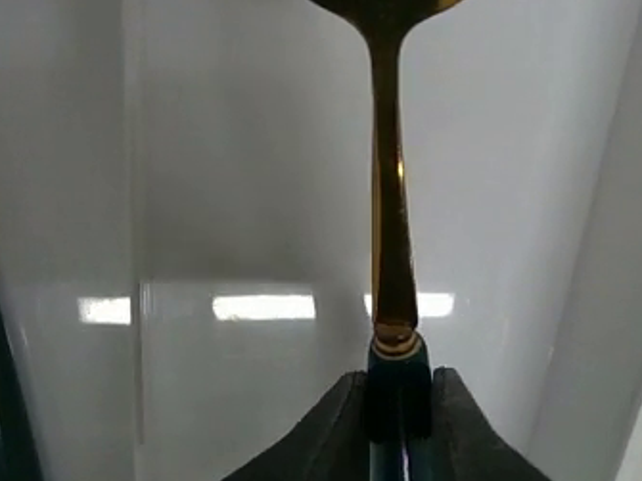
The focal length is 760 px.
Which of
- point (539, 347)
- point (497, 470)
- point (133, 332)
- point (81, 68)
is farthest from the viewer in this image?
point (539, 347)

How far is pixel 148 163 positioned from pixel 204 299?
1.25 inches

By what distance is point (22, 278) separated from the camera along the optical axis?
156 millimetres

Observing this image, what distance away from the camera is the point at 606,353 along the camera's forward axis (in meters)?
0.170

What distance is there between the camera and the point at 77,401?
0.170 m

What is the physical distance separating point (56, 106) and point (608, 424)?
0.134 m

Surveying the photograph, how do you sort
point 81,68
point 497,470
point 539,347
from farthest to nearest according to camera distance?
point 539,347 → point 81,68 → point 497,470

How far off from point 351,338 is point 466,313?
29mm

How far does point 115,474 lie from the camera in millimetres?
180

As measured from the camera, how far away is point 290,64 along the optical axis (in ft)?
0.487

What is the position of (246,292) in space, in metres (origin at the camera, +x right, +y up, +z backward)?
(-0.016, -0.011, -0.167)

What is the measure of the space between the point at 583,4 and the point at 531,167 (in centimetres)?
3.6

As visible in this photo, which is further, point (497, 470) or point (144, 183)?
point (144, 183)

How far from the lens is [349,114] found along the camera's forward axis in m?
0.155

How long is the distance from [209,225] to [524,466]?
0.089 m

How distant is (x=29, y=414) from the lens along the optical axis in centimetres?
16.9

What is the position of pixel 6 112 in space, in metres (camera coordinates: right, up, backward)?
(-0.055, 0.022, -0.143)

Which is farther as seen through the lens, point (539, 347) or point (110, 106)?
point (539, 347)

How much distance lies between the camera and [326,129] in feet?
0.509

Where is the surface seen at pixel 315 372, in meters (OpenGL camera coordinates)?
(-0.001, -0.031, -0.179)

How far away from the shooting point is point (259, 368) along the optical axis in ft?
0.577

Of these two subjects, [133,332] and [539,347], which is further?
[539,347]

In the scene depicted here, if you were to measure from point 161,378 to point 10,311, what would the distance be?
0.110 ft
